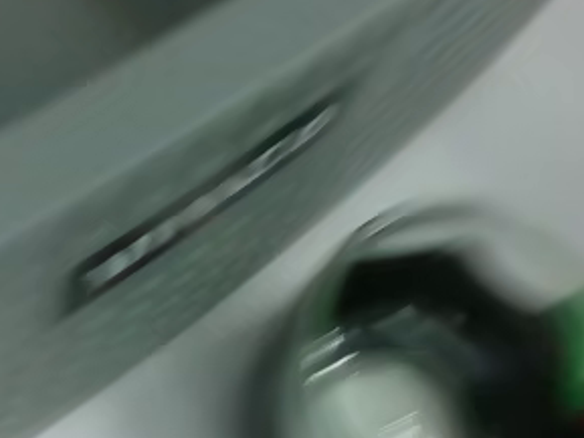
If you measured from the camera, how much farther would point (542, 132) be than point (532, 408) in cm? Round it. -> 6cm.
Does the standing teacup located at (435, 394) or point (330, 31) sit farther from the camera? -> The standing teacup located at (435, 394).
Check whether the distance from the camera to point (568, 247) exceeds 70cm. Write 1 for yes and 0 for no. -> 0
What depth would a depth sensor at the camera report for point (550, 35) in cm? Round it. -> 36cm.
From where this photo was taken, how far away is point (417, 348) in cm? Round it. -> 30cm.
